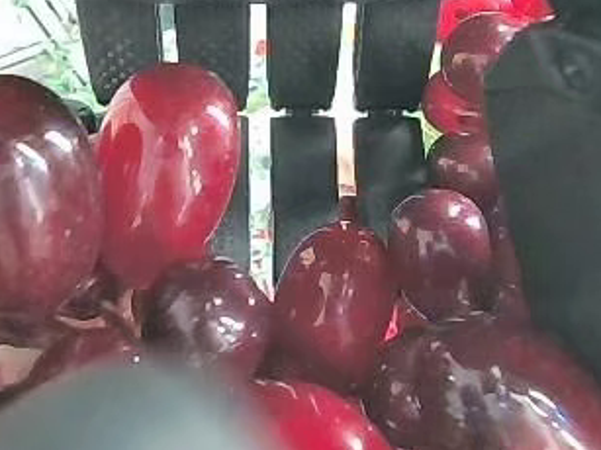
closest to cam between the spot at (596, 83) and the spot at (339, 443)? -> The spot at (596, 83)
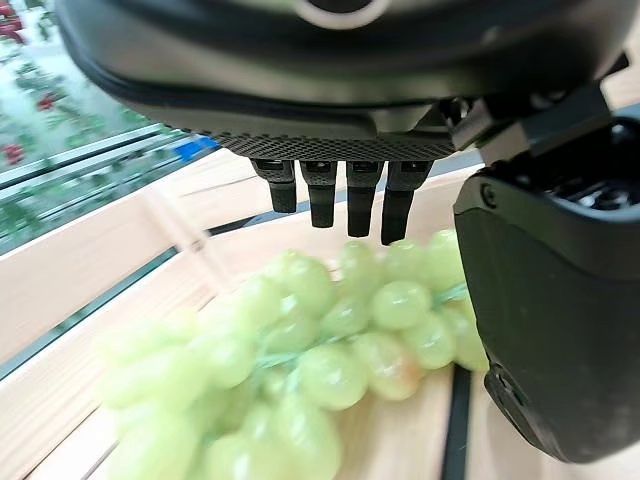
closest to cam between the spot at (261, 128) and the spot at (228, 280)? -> The spot at (261, 128)
